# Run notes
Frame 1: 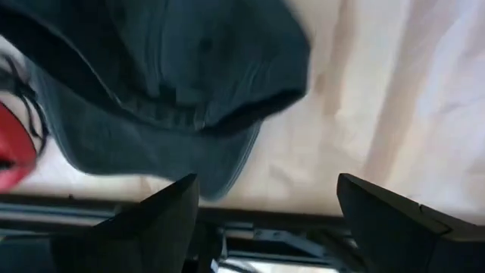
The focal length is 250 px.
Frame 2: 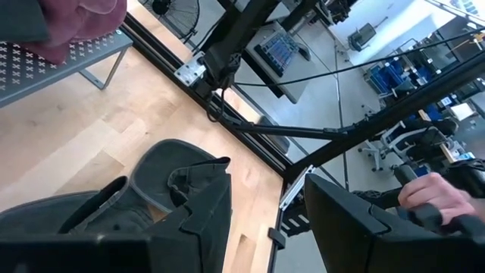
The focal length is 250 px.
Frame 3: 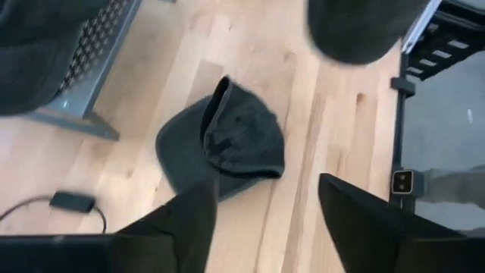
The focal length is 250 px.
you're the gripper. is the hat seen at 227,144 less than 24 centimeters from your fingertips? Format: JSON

{"estimate": false}

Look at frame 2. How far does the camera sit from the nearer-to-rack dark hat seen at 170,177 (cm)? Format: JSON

{"estimate_cm": 48.4}

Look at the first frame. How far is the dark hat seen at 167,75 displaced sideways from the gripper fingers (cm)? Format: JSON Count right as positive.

{"right_cm": -7.7}

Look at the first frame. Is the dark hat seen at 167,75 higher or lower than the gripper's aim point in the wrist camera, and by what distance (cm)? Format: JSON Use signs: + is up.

{"up_cm": 3.4}

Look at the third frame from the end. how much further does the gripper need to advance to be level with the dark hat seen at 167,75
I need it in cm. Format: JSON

{"estimate_cm": 12.3}

